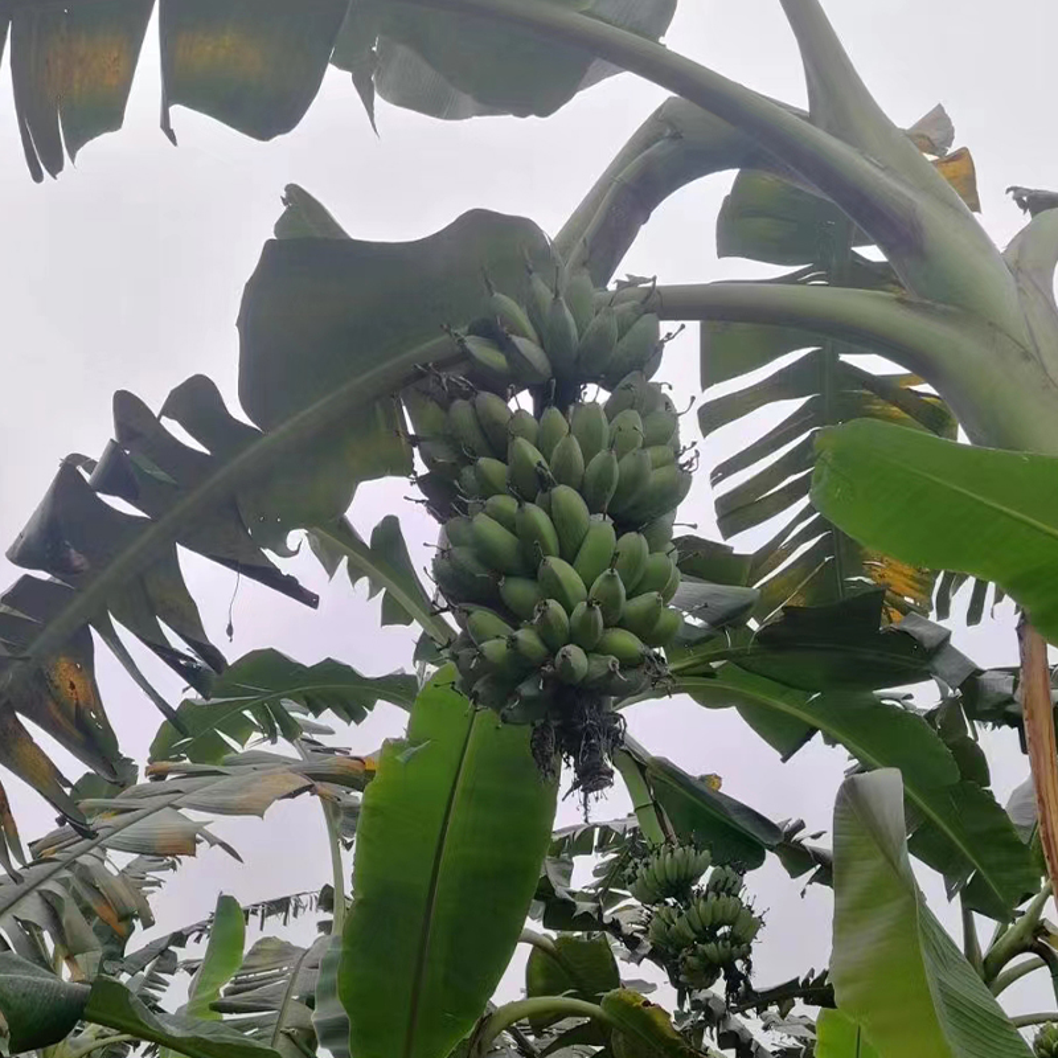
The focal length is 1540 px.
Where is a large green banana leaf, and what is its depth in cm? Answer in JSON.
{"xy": [821, 404], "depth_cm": 304.5}
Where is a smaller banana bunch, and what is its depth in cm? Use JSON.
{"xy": [561, 333], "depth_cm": 218.4}
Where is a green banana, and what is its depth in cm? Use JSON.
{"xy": [561, 336], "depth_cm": 218.4}
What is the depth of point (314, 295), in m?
2.409
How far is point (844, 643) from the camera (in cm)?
266.9
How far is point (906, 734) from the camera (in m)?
2.715
